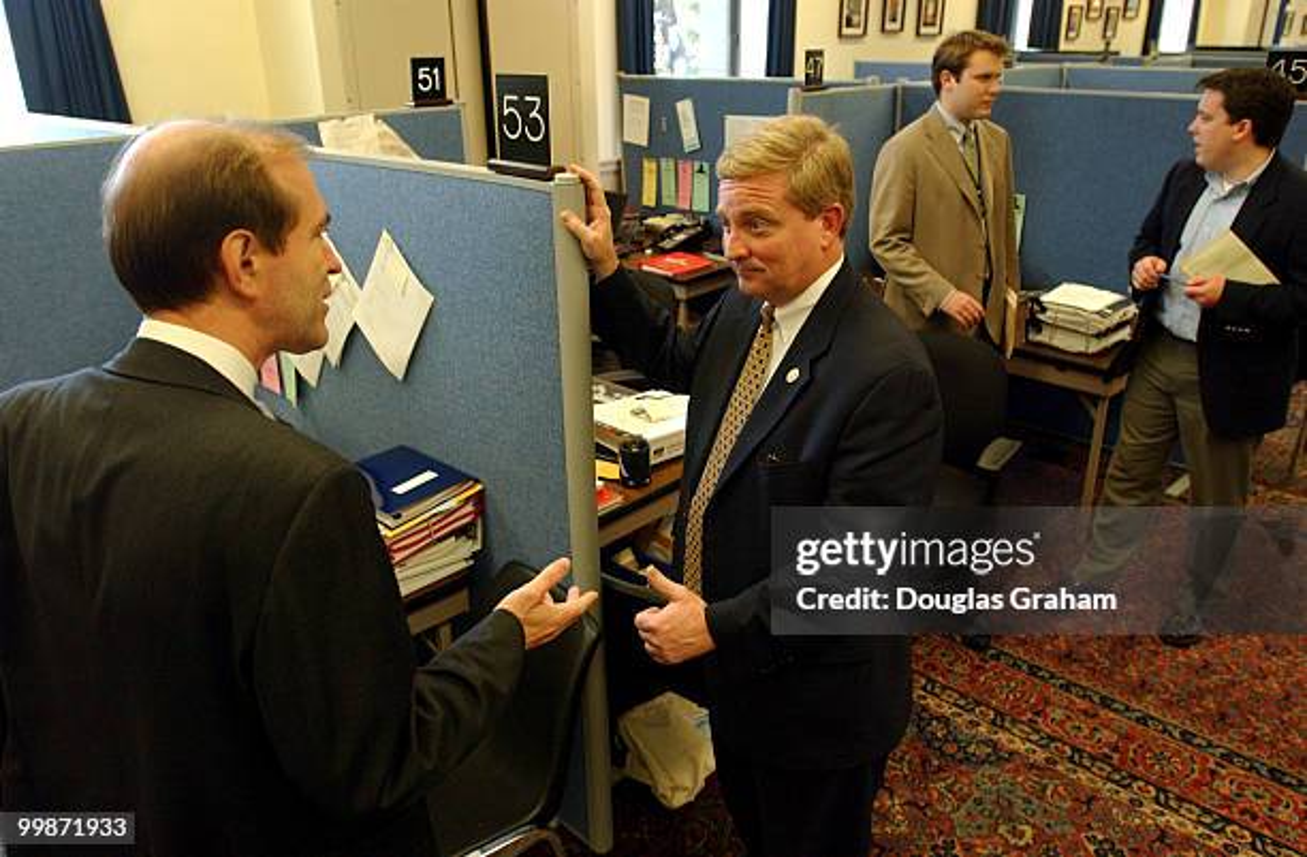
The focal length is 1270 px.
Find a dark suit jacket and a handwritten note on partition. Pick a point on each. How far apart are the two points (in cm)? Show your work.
Dark suit jacket: pixel (793, 464), depth ≈ 196.7 cm
Handwritten note on partition: pixel (391, 306), depth ≈ 235.2 cm
Offset across the image ≈ 75.6 cm
Depth offset = 235.2 − 196.7 = 38.5 cm
Straight-line distance = √(offset across the image² + depth offset²) = √(75.6² + 38.5²) = 84.8 cm
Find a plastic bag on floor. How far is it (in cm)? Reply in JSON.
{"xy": [669, 746], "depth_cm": 268.4}
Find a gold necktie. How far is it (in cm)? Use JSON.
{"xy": [725, 445], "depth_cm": 209.3}
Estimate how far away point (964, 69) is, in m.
3.33
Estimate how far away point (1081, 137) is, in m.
3.90
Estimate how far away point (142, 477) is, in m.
1.49
